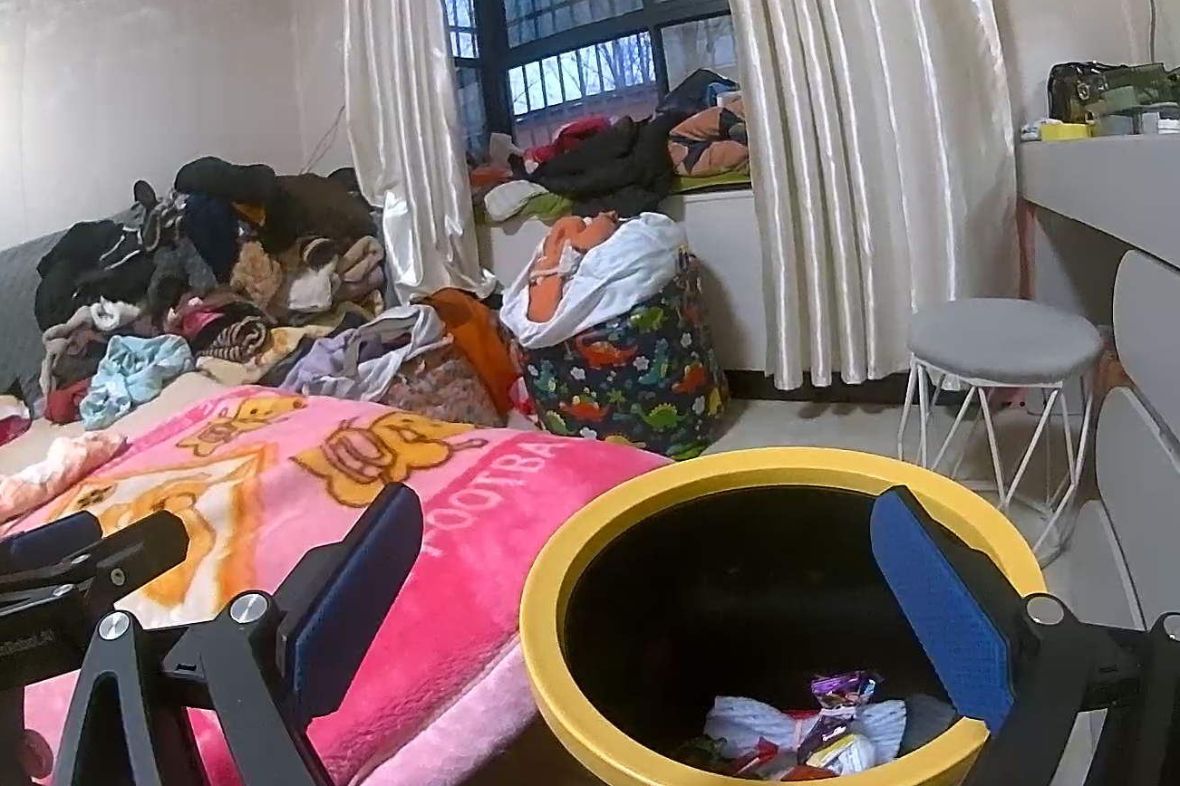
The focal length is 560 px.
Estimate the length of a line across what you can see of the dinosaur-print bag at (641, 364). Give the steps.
Real span: about 50.2 cm
Edge pixels: (529, 391), (712, 348)
Apparent span = sqrt((712 - 529)^2 + (391 - 348)^2) = 188 px
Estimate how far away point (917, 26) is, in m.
1.043
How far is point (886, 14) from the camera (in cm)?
111.0
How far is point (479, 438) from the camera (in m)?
0.528
